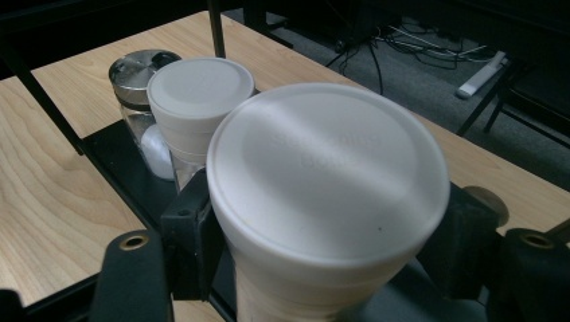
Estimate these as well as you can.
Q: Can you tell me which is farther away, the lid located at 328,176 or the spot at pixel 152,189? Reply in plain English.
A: The spot at pixel 152,189 is farther.
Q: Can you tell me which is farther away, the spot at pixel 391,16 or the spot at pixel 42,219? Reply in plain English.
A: The spot at pixel 391,16 is farther.
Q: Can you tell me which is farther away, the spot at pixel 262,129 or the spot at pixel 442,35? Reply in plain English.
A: The spot at pixel 442,35 is farther.
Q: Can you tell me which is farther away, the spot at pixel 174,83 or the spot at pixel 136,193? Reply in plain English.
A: The spot at pixel 136,193 is farther.
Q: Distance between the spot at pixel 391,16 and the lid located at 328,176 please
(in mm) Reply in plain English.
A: Estimated: 2200 millimeters.
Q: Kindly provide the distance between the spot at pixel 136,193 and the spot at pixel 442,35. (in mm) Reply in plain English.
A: That's roughly 2313 millimeters.
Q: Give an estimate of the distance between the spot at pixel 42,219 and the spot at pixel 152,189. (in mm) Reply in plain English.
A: 98 millimeters or so.
